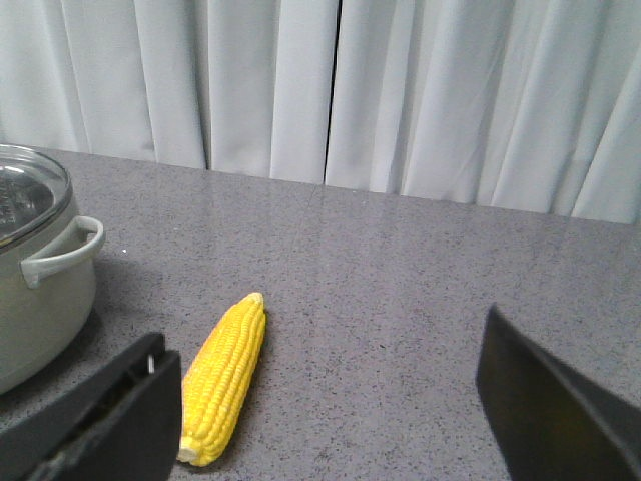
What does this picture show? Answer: A yellow ear of corn lies on a dark speckled surface between two blurry dark gripper fingers, with a lidded grey pot at the left and a pale curtain behind.
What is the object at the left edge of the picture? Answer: A grey pot with a lid
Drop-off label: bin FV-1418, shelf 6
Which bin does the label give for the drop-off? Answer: FV-1418
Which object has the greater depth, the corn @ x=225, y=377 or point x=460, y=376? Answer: point x=460, y=376
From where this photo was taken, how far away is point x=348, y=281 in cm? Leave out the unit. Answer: 57.4
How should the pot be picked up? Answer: Keep it level and hold it by its side handles
